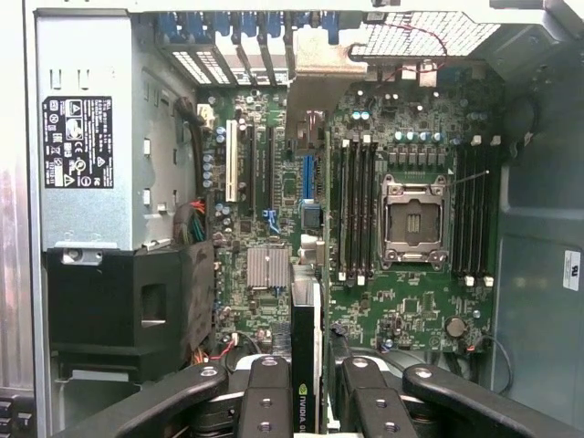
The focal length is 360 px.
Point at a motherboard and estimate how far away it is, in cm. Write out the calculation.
Pixel: (411, 195)
Endpoints: (207, 208), (496, 208)
Apparent span = 496 − 207 = 289 px
True span ≈ 31.1 cm
Distance from the camera = focal length × true span ÷ apparent span = 360 × 31.1 ÷ 289 = 38.7 cm
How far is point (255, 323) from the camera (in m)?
0.403
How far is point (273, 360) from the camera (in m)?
0.110
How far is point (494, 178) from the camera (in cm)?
38.2
